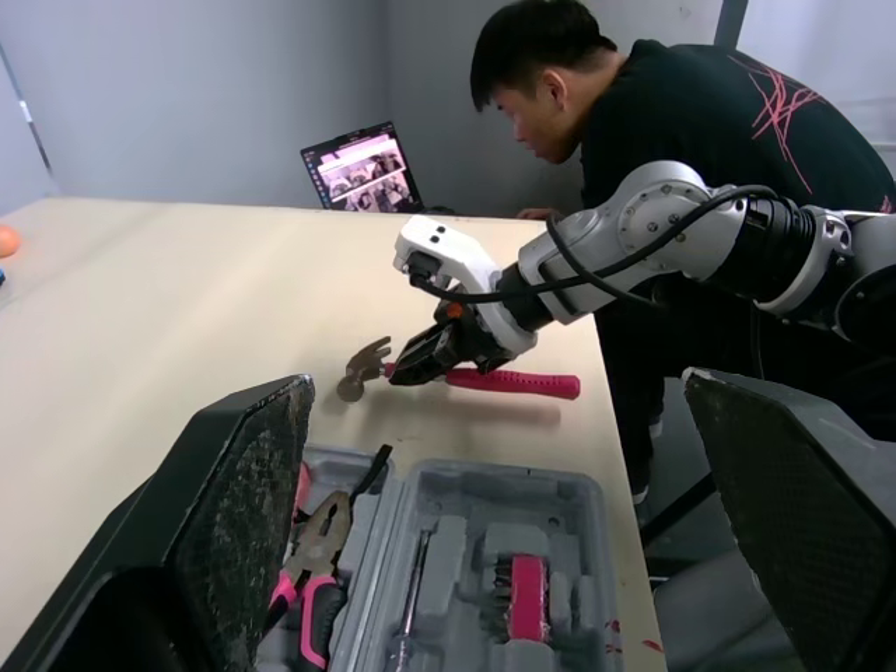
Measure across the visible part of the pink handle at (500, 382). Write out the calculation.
Real size: about 10.1 cm
Edge pixels: (445, 379), (579, 388)
Size in the image = sqrt((579 - 445)^2 + (388 - 379)^2) = 134 px
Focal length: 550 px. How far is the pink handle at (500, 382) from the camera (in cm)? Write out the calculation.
Distance from the camera = focal length * real size / size in the image = 550 * 10.1 / 134 = 41.5 cm
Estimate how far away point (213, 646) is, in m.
0.06
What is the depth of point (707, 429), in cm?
9.7
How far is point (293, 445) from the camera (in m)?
0.09
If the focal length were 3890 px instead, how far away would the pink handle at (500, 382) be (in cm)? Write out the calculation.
Distance from the camera = focal length * real size / size in the image = 3890 * 10.1 / 134 = 293.2 cm
